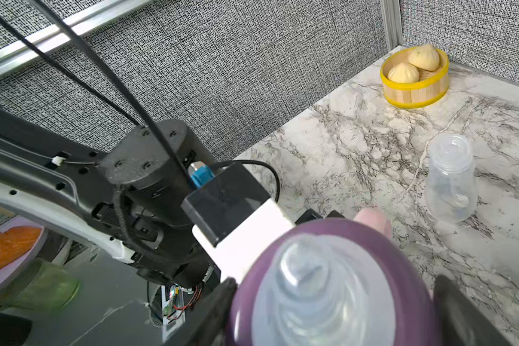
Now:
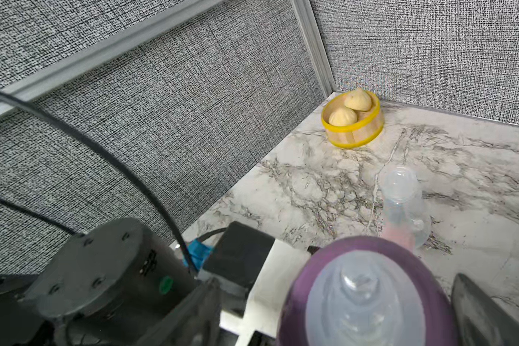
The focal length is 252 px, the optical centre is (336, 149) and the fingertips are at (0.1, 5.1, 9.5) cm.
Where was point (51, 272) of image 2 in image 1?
[118, 150]
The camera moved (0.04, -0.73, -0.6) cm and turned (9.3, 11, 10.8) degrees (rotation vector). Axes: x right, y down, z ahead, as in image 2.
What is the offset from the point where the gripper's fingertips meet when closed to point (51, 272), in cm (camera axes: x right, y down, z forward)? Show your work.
In image 1: (118, 150)
Lens distortion: small, but non-square pixels can throw off triangulation
Estimated depth ≈ 15.1 cm
Right of the camera ≈ -17.2 cm
Down from the camera ≈ 6.9 cm
From the fingertips = (right, down, depth) - fingertips = (-17.2, 6.9, 15.1) - (0.1, 5.1, 9.5) = (-17.3, 1.8, 5.6) cm
If I closed now, would that point be between the fingertips? no
